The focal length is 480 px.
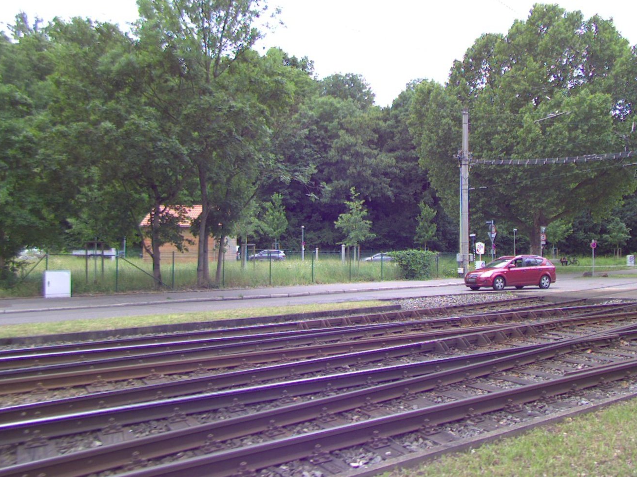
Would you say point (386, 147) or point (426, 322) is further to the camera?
point (386, 147)

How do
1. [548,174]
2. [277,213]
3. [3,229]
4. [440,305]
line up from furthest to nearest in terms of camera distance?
[277,213]
[548,174]
[3,229]
[440,305]

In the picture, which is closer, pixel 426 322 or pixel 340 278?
pixel 426 322

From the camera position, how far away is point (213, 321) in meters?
10.0

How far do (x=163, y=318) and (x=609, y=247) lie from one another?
7057 centimetres

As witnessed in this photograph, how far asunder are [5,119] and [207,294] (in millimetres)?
9254

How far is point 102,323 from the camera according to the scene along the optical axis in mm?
9123

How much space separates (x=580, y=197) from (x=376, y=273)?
24750 millimetres

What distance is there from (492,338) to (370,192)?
161 ft

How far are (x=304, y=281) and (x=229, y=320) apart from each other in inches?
553

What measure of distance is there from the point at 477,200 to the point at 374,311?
33.6 meters

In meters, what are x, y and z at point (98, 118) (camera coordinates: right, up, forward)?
(-8.17, 4.32, 18.27)

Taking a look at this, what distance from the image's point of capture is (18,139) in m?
17.4

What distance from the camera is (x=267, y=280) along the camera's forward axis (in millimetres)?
23515

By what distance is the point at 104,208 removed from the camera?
19778 mm

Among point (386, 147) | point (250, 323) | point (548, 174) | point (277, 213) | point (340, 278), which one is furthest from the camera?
point (386, 147)

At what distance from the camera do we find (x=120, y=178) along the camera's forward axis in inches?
815

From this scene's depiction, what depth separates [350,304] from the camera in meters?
12.5

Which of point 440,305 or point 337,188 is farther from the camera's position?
point 337,188

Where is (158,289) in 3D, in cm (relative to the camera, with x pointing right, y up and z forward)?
(-648, -199, 1976)

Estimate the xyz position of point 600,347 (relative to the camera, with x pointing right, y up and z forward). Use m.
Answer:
(4.73, -1.76, 7.85)

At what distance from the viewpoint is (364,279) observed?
1025 inches

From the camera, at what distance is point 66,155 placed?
670 inches
